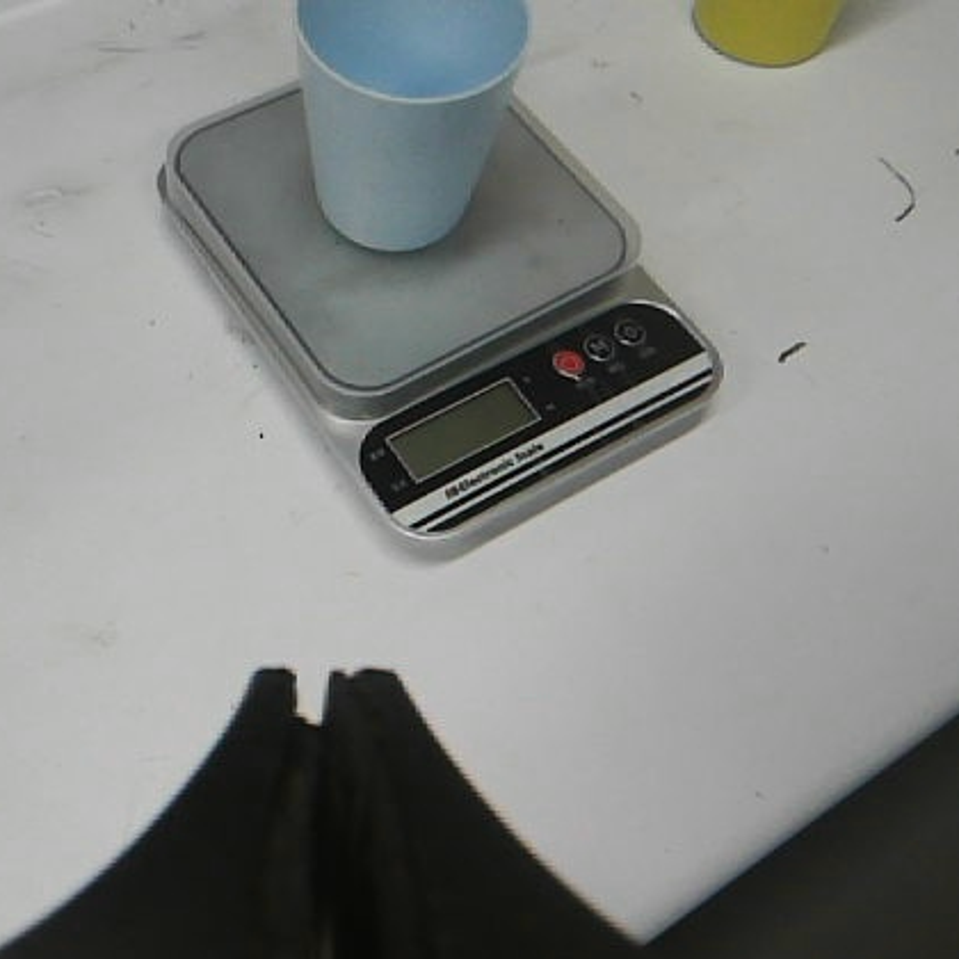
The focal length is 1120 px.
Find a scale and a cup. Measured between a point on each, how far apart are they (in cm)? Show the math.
Scale: pixel (485, 371), depth ≈ 41.1 cm
Cup: pixel (398, 142), depth ≈ 35.6 cm
Gap across the image ≈ 7.5 cm
Depth gap = 41.1 - 35.6 = 5.5 cm
Straight-line distance = √(gap across the image² + depth gap²) = √(7.5² + 5.5²) = 9.3 cm
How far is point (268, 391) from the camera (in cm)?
42.9
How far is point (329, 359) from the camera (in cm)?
39.5
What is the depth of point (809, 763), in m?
0.366
